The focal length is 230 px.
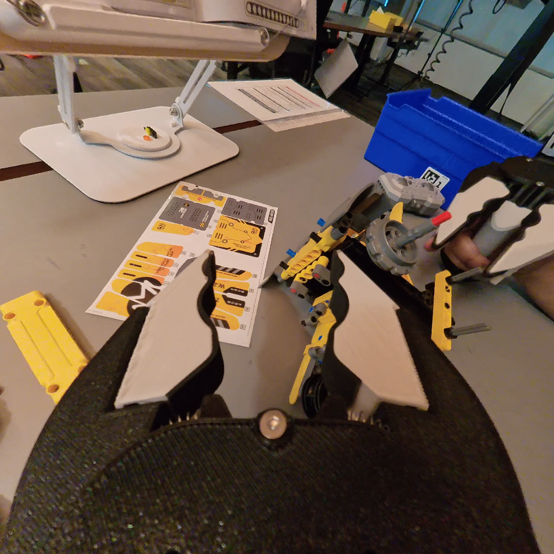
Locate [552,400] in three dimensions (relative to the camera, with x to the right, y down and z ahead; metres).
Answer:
(0.276, 0.123, 0.232)

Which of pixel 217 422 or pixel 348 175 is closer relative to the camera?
pixel 217 422

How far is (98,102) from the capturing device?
1.166 feet

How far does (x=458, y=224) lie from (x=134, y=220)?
11.72 inches

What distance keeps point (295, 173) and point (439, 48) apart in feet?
22.951

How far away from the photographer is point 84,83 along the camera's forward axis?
1786 mm

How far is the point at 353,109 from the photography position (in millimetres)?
2916

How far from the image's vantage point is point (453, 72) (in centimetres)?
483.9

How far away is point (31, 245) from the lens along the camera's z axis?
0.657 ft

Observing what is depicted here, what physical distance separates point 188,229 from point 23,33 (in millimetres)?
157

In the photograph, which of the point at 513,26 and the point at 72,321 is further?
the point at 513,26

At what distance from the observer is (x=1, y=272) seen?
182 mm

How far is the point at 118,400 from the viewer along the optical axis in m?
0.060

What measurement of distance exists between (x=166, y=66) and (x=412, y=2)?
17.555ft

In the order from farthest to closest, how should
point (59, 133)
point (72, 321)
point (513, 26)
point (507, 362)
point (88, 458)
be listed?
point (513, 26) → point (59, 133) → point (507, 362) → point (72, 321) → point (88, 458)

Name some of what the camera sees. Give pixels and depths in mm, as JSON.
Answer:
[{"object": "blue bin", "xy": [443, 132], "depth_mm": 350}, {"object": "paper sheet", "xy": [278, 99], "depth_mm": 542}, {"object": "grey table", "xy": [299, 168], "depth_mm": 385}, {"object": "loose yellow panel", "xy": [39, 338], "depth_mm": 156}, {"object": "sticker sheet", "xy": [209, 228], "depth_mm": 261}, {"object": "grey wheel", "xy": [387, 246], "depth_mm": 136}]

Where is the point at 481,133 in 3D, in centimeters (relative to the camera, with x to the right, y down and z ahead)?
(41.2, -29.0, 46.9)

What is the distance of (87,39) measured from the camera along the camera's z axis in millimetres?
155
